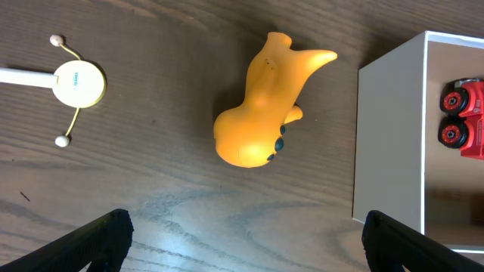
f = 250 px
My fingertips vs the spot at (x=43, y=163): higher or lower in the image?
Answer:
Lower.
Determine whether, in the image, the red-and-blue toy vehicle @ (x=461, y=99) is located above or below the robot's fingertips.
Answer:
Above.
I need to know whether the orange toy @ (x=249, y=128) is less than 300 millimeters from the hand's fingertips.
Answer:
Yes.
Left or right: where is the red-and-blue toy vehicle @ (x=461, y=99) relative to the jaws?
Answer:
Right.
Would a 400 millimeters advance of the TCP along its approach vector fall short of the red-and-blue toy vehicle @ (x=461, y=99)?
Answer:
No.
